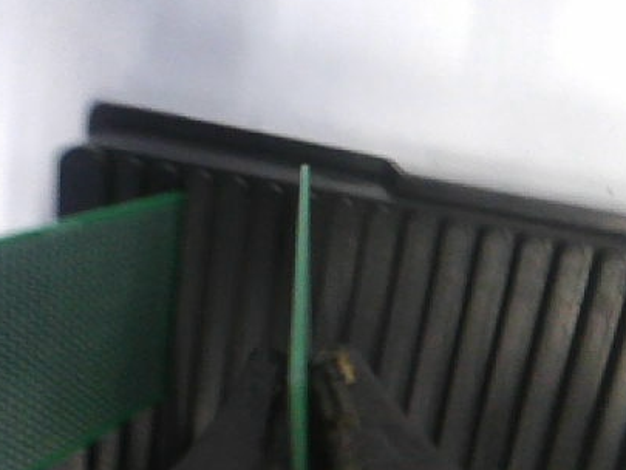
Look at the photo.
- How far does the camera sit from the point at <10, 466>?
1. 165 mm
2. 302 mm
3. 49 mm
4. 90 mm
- 1.
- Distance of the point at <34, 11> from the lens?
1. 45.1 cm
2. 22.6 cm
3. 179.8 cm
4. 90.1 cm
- 2.
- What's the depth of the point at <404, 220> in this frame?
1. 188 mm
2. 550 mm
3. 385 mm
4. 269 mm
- 1.
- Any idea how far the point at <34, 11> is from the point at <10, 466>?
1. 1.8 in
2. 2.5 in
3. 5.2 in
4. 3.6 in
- 3.
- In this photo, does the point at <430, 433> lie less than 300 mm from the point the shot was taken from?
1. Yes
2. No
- 1.
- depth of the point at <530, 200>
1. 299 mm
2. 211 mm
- 2.
